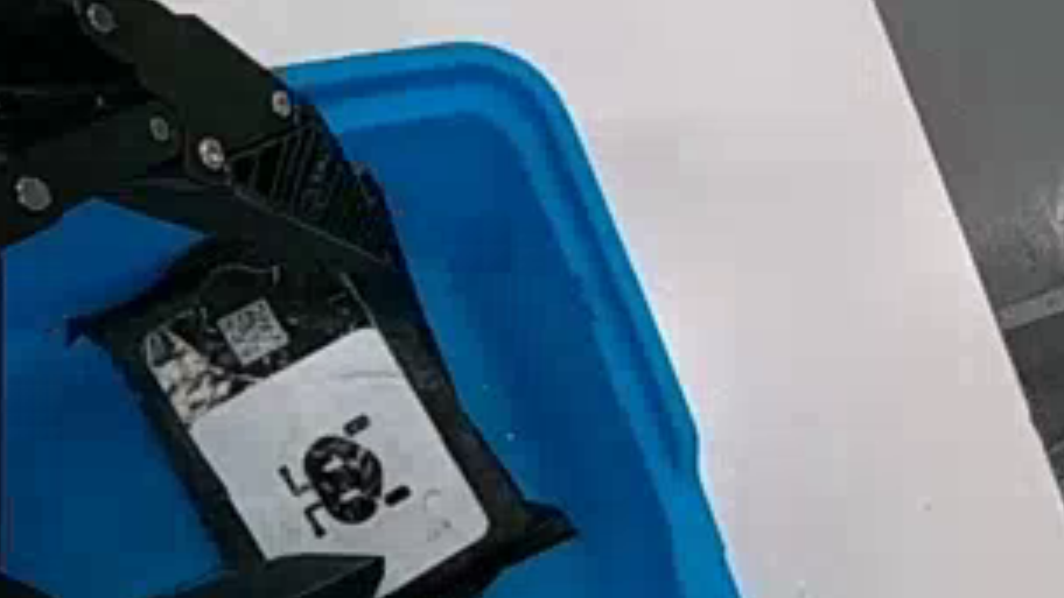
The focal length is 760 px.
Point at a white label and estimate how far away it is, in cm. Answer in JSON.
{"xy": [323, 449], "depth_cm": 21.0}
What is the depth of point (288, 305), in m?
0.21
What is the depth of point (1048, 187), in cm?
144.7
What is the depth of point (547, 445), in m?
0.25
